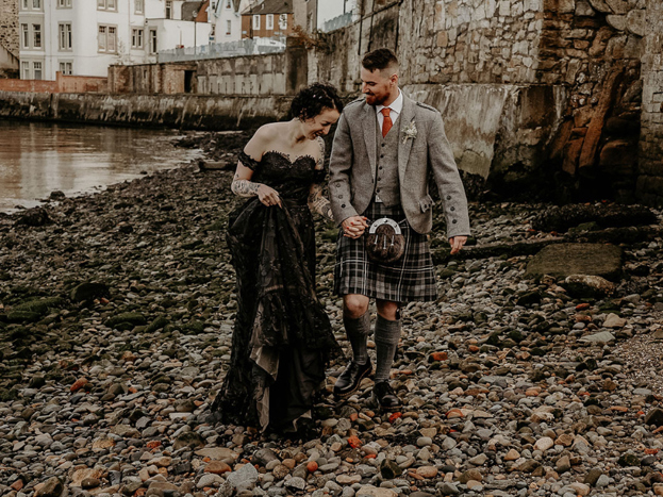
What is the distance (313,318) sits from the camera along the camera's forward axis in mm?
4213

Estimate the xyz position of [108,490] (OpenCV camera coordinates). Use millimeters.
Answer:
(-1079, 1166, 3802)

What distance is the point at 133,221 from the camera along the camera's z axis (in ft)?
42.9

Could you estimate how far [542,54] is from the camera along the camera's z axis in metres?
10.1

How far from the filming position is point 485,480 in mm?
3627

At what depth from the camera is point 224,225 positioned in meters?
11.5

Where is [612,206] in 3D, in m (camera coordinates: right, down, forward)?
(3.09, -0.46, 8.57)

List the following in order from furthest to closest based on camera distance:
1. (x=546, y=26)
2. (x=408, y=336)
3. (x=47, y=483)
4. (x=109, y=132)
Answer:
(x=109, y=132) → (x=546, y=26) → (x=408, y=336) → (x=47, y=483)

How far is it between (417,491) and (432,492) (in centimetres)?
7

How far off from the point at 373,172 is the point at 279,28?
228 ft

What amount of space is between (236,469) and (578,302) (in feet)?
11.2

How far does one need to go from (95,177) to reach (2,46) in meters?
48.0

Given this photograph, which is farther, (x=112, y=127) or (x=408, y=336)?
(x=112, y=127)

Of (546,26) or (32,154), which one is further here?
(32,154)

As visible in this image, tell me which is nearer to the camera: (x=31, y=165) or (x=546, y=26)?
(x=546, y=26)

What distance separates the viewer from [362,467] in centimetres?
386

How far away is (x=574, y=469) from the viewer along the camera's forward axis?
365cm

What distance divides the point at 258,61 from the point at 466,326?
35781 millimetres

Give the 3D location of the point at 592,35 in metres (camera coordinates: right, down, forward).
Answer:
(3.36, -2.74, 10.05)

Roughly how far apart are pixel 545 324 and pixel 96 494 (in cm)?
342

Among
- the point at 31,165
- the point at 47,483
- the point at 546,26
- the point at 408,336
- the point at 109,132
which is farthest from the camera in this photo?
the point at 109,132

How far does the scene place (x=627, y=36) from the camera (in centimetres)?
986

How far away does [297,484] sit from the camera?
3.71 metres
